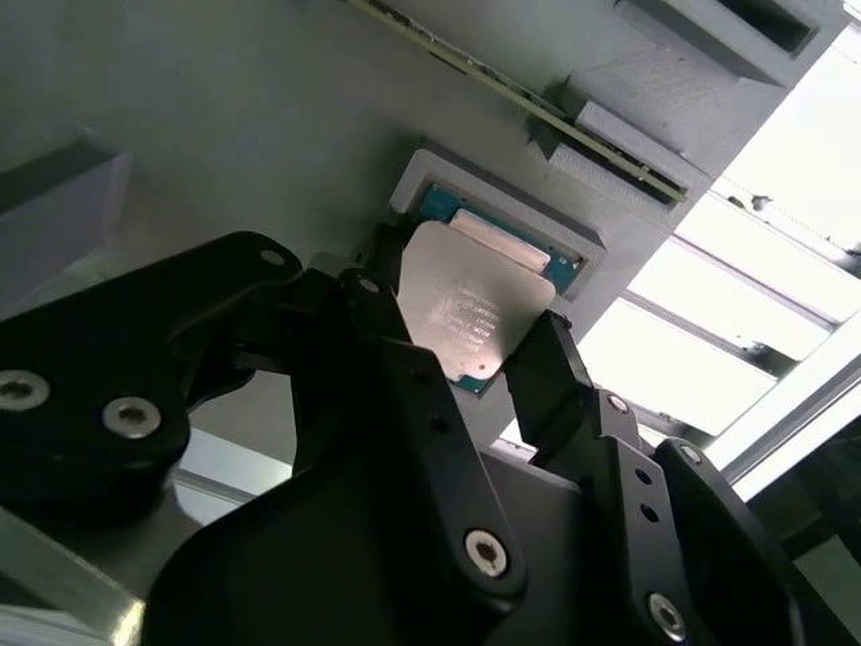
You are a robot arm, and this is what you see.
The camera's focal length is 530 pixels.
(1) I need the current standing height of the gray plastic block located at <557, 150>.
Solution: The gray plastic block located at <557, 150> stands 2.9 centimetres high.
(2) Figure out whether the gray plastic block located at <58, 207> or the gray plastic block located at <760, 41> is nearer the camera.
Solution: Checking the gray plastic block located at <760, 41> against the gray plastic block located at <58, 207>, the one with less depth is the gray plastic block located at <760, 41>.
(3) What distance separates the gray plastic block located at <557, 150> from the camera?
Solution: The gray plastic block located at <557, 150> is at a depth of 11.6 centimetres.
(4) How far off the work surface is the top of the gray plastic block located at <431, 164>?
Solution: Measured up from the work surface, the highest point of the gray plastic block located at <431, 164> is at 1.6 centimetres.
